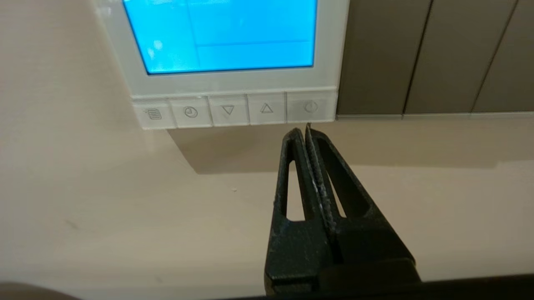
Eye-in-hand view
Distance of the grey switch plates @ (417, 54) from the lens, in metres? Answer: It's about 0.098 metres away.
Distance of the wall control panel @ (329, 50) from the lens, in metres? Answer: It's about 0.096 metres away.
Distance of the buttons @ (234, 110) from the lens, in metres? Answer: It's about 0.111 metres away.
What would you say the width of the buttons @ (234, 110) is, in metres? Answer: Roughly 0.016 metres.
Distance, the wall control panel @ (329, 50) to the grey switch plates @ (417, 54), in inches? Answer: Roughly 1.3 inches in a straight line.
